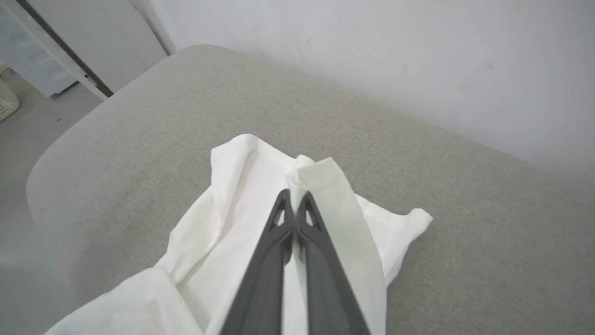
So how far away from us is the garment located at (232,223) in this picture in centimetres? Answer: 27.6 cm.
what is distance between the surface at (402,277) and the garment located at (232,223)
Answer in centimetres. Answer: 19.5 cm.
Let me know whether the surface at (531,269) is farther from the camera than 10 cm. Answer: Yes.
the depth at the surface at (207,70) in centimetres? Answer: 48.6 cm.
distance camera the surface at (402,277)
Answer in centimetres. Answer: 23.1 cm.
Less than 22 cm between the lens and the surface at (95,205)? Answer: No.
